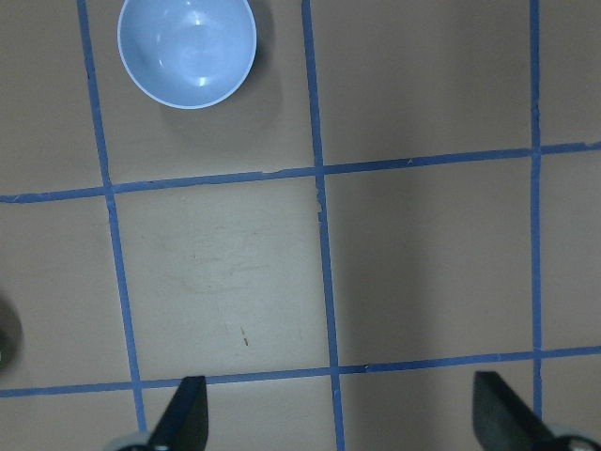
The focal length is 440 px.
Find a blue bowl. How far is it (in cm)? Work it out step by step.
Location: (188, 49)
Opposite edges: (120, 54), (254, 54)
Size in pixels = 254 - 120 = 134 px
True size ≈ 13.2 cm
Distance = focal length × true size / size in pixels = 440 × 13.2 / 134 = 43.3 cm
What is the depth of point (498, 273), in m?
0.503
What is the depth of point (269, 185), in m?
0.494
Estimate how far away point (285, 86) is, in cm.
47.8
